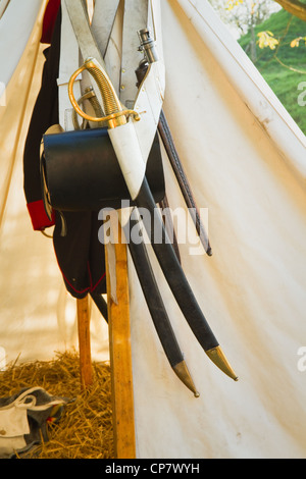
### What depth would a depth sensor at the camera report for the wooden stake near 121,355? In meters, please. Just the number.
1.74

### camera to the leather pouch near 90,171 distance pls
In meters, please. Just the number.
1.60

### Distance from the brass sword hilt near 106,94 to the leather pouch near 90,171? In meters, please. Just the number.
0.17

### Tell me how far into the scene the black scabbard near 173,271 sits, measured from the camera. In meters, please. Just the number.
1.64

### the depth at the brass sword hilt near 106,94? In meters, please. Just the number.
1.58

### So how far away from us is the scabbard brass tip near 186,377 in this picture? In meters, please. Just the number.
1.72

